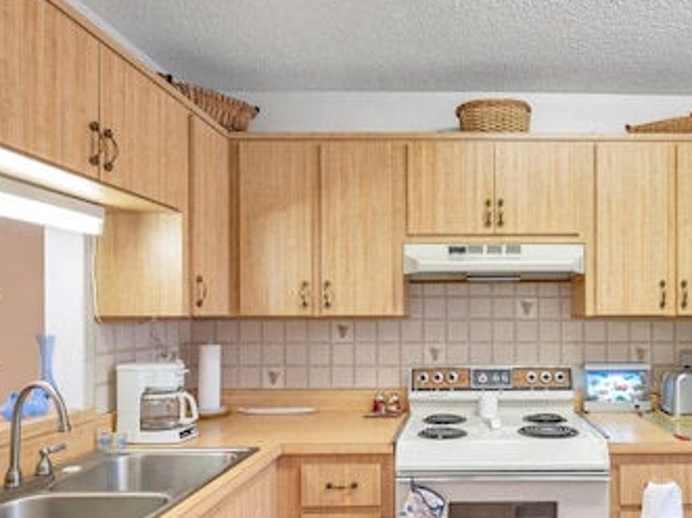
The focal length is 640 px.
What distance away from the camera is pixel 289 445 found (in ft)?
7.95

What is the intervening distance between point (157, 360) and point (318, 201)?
101 centimetres

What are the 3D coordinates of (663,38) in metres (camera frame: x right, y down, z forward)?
(1.24, -0.87, 2.38)

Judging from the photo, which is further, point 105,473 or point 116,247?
point 116,247

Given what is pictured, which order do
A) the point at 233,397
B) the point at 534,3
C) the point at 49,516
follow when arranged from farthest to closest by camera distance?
the point at 233,397, the point at 534,3, the point at 49,516

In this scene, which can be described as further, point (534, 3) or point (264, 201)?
point (264, 201)

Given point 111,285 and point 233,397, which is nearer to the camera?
point 111,285

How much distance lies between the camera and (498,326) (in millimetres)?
3009

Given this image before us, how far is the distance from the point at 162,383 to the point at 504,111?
1.78 meters

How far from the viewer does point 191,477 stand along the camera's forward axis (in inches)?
86.6

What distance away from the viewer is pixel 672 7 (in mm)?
2136

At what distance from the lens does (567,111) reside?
9.86 ft

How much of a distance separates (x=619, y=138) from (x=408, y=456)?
1631 mm

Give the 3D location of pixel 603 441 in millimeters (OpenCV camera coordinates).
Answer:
(981, 698, 2247)

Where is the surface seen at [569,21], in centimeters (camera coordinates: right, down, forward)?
(83, -87, 231)

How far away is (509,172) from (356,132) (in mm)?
701

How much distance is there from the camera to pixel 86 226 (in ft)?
7.35

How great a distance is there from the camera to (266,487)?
7.59ft

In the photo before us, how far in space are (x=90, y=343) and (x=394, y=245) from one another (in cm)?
122

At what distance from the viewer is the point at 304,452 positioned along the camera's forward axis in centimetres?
242

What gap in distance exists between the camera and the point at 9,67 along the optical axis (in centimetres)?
161

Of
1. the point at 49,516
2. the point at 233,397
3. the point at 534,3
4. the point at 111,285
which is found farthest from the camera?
the point at 233,397

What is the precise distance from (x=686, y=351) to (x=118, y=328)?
2.54 m
